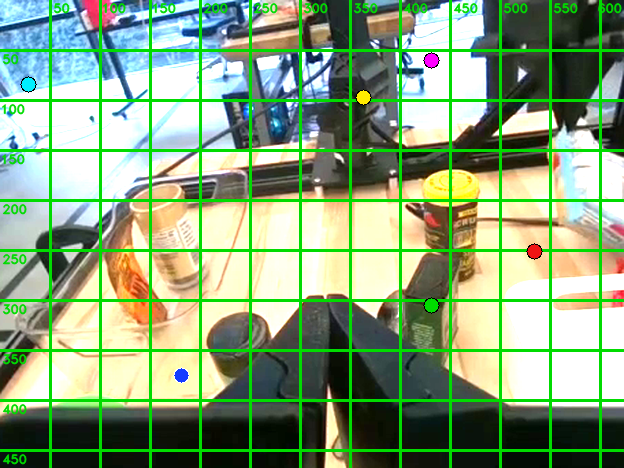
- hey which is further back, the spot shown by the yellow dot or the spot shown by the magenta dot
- The spot shown by the magenta dot.
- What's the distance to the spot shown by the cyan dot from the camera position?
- 451.1cm.
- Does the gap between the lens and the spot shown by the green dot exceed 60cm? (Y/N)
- N.
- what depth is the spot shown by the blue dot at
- 41.6cm.
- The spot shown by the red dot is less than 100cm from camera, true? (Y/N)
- Y.
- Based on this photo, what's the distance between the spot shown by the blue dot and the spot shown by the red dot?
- 38.7cm.
